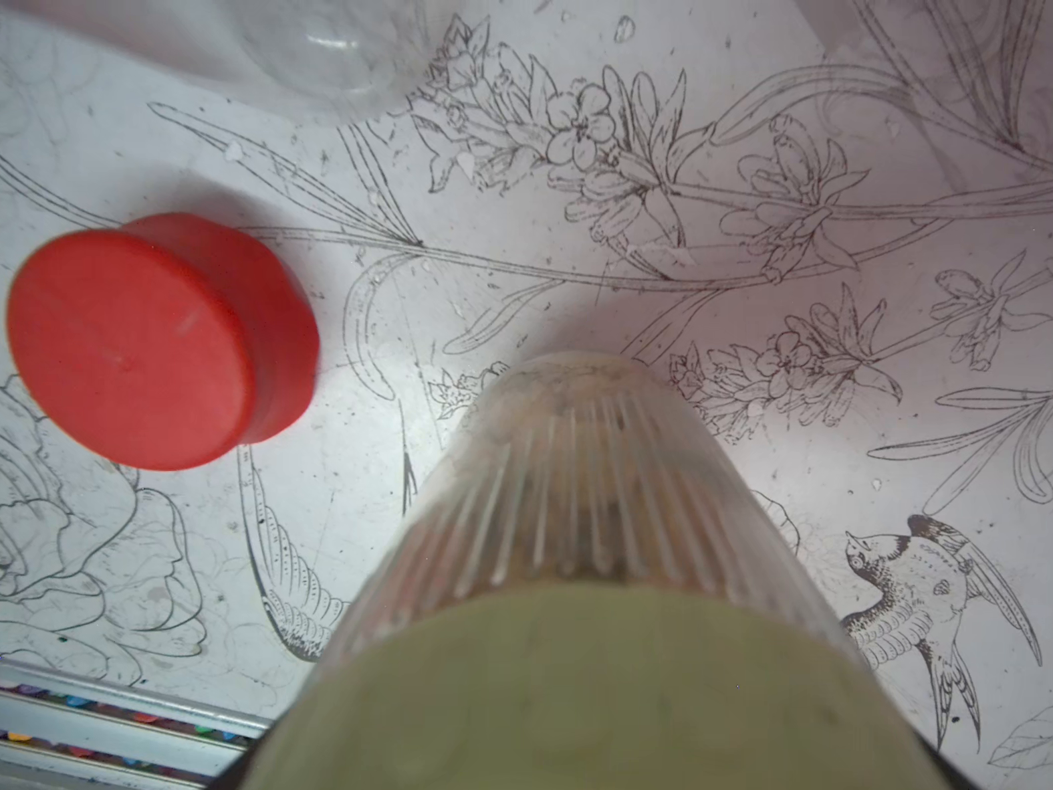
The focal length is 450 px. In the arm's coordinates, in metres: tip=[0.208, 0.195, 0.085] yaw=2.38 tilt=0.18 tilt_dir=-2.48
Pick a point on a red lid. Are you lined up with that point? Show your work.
Red lid: at (166, 344)
Going straight down, the gripper lands at: (582, 473)
Offset right in the picture ≈ -0.114 m
Offset up in the picture ≈ 0.052 m
Picture right, in the arm's axes = (cos(yaw), sin(yaw)) = (cos(2.38), sin(2.38)) = (-0.724, 0.690)
Picture up, in the arm's axes = (-sin(yaw), cos(yaw)) = (-0.690, -0.724)
Move = offset right × picture right + offset up × picture up = -0.114 × (-0.724, 0.690) + 0.052 × (-0.690, -0.724) = (0.047, -0.116) m
Goal = tip + move = (0.208, 0.195) + (0.047, -0.116) = (0.255, 0.079) m
Distance to move = √(0.047² + (-0.116)²) = 0.125 m
Lined up (within 0.02 m)? 0.125 ≥ 0.02, so no
